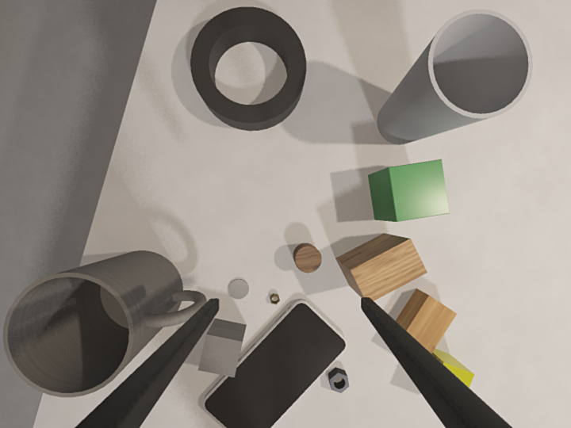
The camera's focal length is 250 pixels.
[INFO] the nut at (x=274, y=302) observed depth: 262 millimetres
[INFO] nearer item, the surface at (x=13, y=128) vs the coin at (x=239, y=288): The coin at (x=239, y=288)
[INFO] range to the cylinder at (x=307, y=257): 243 millimetres
